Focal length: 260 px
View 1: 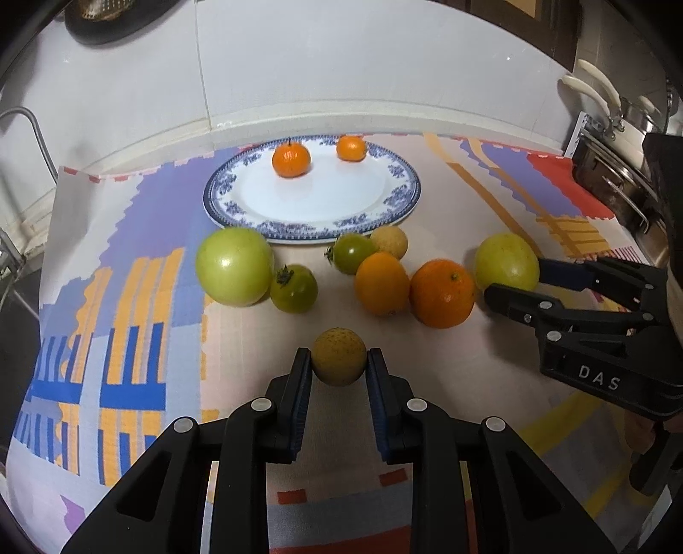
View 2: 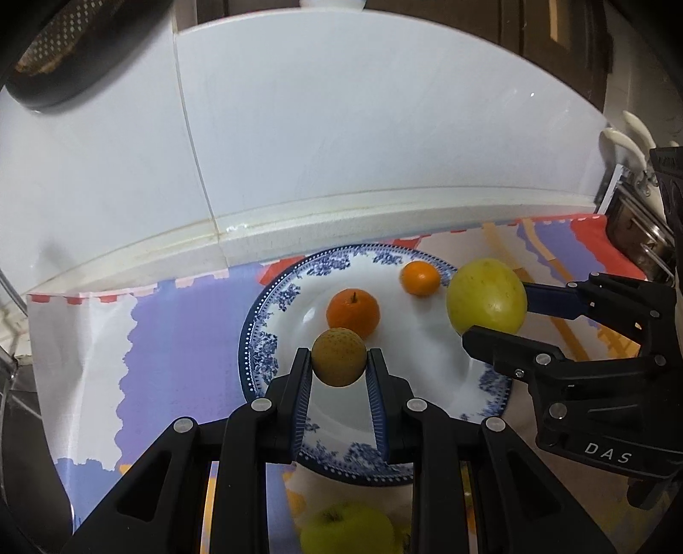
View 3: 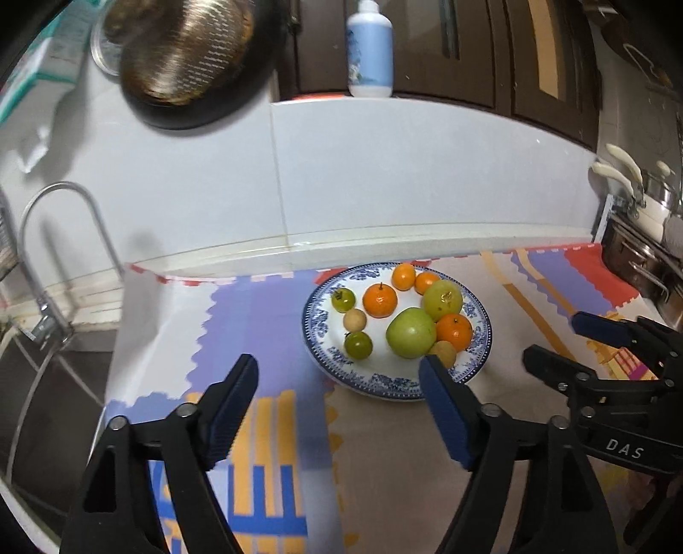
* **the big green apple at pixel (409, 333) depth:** 24 centimetres.
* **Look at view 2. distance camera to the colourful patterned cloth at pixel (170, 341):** 20 centimetres.
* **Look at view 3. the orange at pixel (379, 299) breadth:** 4 centimetres.
